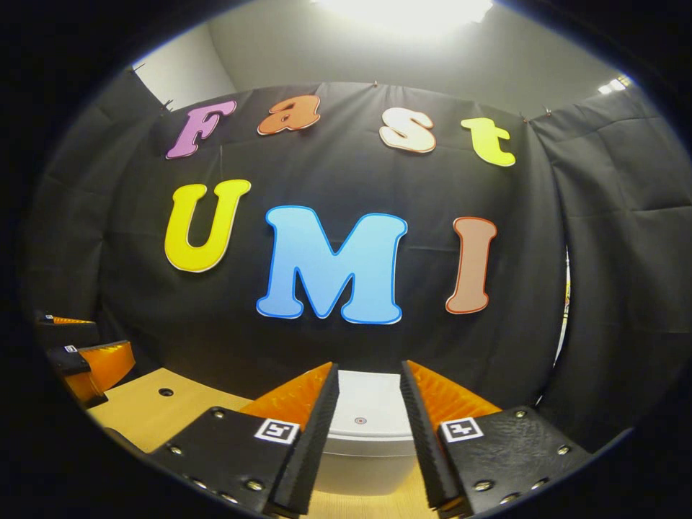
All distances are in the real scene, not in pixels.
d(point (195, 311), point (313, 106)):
81.4 centimetres
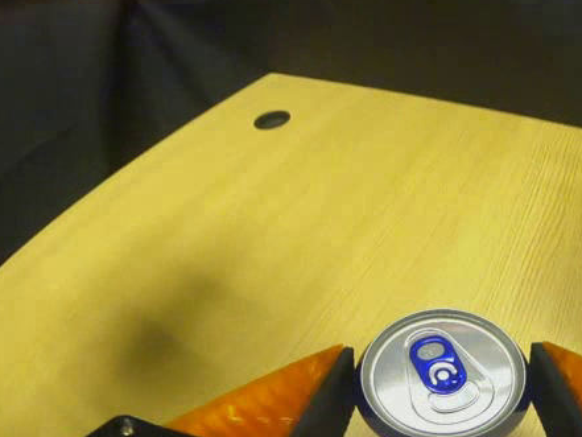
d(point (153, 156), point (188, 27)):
32.2 centimetres
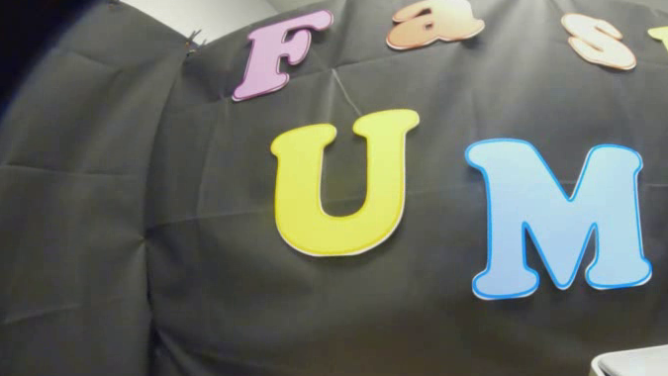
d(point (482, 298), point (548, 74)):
58.5 centimetres
